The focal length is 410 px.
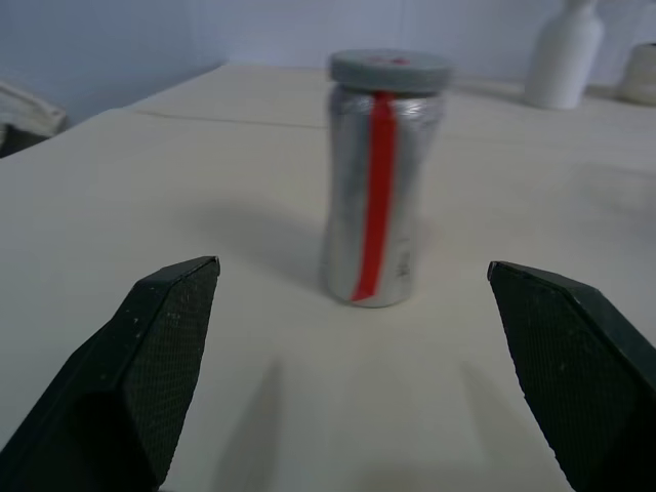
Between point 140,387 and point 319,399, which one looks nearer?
point 140,387

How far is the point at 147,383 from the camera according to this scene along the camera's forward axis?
0.063 metres

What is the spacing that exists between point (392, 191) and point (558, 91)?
539 mm

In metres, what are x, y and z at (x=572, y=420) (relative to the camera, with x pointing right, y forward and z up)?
(0.042, 0.068, -0.030)

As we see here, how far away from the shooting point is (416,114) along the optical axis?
5.84 inches

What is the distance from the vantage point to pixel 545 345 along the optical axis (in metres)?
0.077

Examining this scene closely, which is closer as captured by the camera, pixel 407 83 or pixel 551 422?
pixel 551 422

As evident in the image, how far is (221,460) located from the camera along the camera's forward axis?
0.118m

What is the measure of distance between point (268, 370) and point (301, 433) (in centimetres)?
2.7

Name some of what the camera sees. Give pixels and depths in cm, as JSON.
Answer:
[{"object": "jar", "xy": [378, 195], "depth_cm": 16.4}]

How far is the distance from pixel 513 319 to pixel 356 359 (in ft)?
0.244

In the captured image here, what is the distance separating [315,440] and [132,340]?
0.266 ft

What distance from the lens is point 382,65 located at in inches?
5.66

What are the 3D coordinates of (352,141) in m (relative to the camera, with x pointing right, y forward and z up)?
(0.009, 0.156, 0.040)

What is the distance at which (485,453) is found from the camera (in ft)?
0.389

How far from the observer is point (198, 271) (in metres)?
0.089

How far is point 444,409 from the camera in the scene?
0.441 ft

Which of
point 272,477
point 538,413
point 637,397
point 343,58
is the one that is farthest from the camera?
point 343,58
